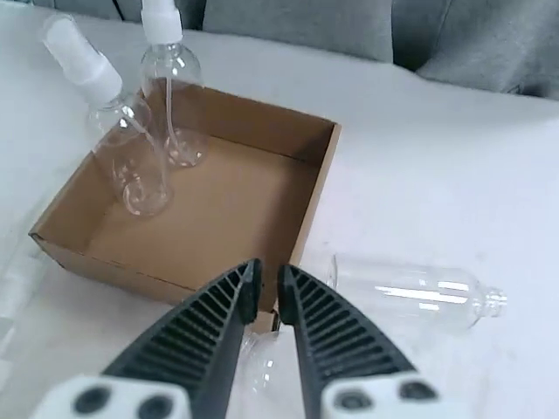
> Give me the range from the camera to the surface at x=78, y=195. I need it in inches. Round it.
11 inches
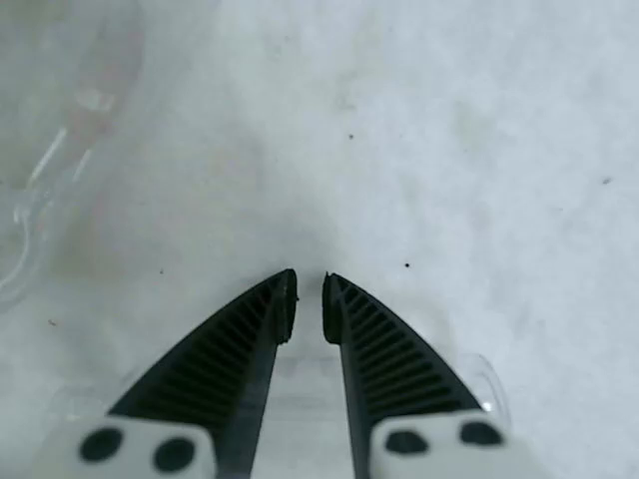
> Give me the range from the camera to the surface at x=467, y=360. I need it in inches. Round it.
6 inches
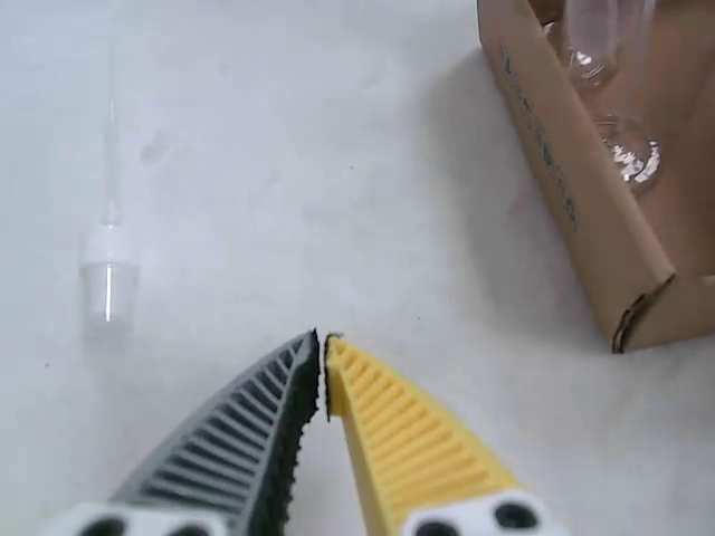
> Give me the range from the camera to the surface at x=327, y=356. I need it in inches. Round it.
5 inches
